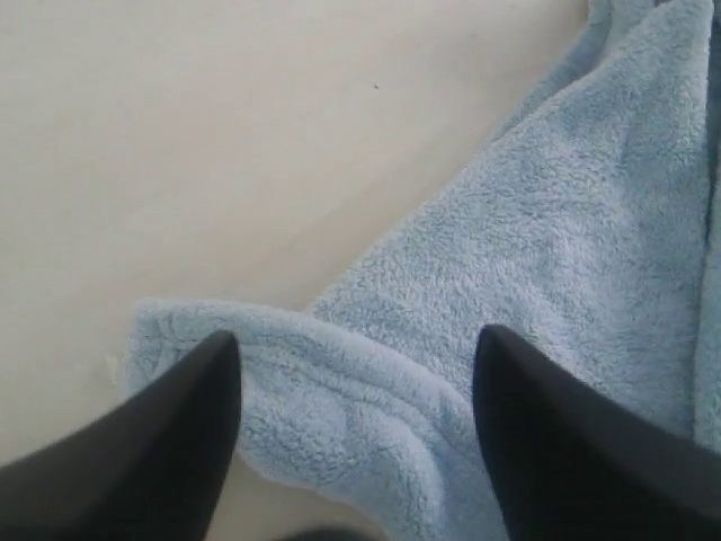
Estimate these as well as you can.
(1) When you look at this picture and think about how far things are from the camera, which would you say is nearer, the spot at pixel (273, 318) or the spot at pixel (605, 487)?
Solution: The spot at pixel (605, 487)
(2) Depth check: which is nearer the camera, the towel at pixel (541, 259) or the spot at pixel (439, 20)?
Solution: The towel at pixel (541, 259)
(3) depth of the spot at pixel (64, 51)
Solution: 278mm
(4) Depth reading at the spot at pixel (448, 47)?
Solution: 315mm
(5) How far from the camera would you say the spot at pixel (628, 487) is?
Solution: 61mm
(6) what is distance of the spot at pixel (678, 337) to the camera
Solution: 249mm
